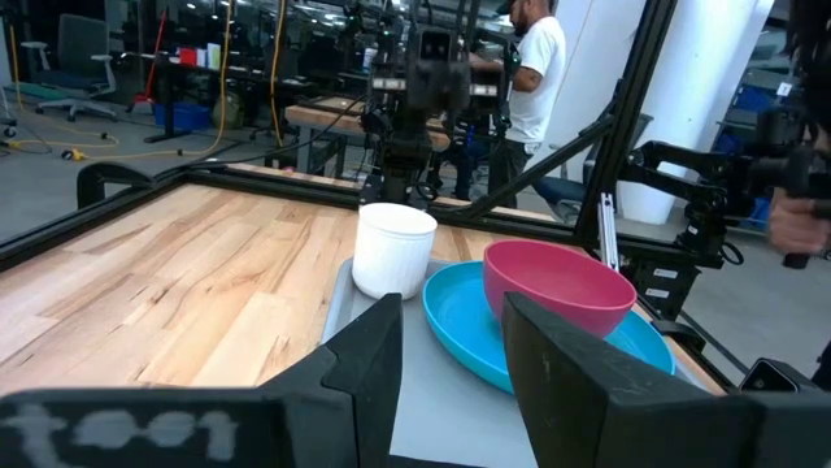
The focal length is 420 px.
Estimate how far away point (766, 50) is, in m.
3.807
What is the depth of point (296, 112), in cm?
204.3
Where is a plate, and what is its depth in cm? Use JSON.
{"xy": [460, 317], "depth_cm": 44.3}
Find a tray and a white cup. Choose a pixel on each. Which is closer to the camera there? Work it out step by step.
Tray: pixel (460, 427), depth ≈ 31.2 cm
White cup: pixel (396, 228), depth ≈ 43.7 cm
Depths: 31.2 < 43.7
Closer: tray
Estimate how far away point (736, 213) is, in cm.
73.7
